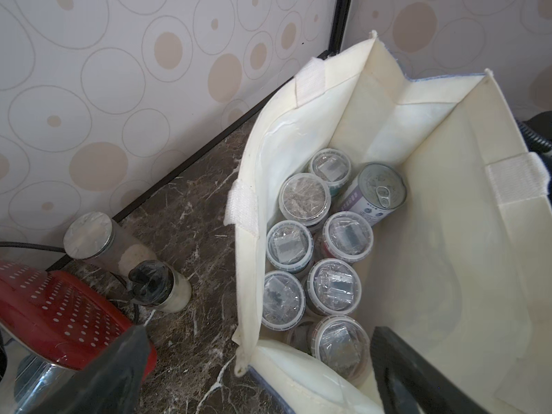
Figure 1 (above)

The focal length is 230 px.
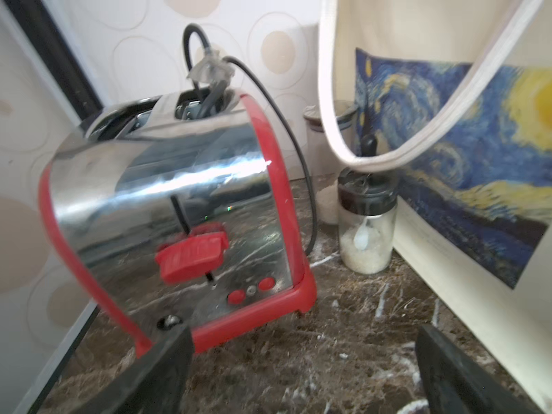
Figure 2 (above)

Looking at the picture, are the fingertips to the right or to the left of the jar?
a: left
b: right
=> a: left
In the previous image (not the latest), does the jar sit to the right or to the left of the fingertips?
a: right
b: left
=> b: left
